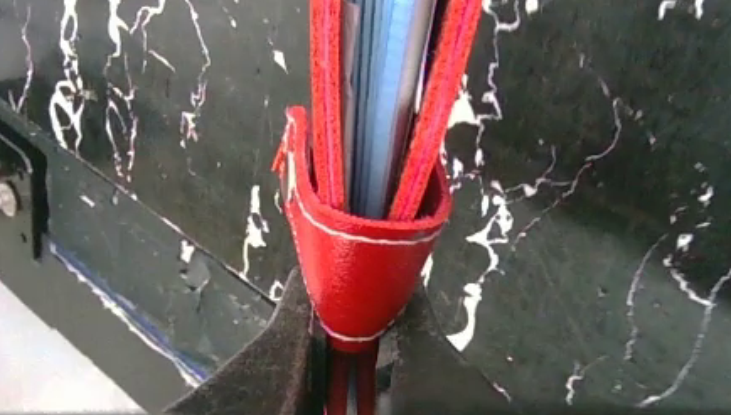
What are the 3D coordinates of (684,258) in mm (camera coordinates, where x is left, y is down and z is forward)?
(-82, 13, 183)

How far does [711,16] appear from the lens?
0.535ft

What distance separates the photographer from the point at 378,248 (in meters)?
0.100

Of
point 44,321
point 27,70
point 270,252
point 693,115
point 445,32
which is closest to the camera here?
point 445,32

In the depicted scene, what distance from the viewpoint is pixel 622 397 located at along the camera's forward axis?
0.206 metres

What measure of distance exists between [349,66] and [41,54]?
0.999 ft

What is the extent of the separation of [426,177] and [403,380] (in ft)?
0.094

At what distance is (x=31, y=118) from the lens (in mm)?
384

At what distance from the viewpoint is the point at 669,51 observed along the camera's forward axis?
0.171 metres

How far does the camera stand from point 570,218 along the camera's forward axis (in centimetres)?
20.1

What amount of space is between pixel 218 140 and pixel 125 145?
2.60 inches

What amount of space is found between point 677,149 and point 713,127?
0.033ft

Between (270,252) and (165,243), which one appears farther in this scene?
(165,243)

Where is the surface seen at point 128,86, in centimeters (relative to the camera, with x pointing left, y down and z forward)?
(10.1, -5.2, 31.9)

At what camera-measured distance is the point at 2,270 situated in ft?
1.517

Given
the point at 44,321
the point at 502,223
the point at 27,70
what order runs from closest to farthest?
the point at 502,223
the point at 27,70
the point at 44,321

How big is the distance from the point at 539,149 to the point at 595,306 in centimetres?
4.7

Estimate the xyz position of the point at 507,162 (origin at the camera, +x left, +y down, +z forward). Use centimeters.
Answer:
(-4.1, -1.3, 20.9)

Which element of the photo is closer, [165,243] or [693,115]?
[693,115]

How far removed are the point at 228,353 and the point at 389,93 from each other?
0.250 metres

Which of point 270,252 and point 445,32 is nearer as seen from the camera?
point 445,32

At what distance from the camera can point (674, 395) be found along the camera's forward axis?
19.6cm

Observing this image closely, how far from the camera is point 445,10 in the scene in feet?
0.332
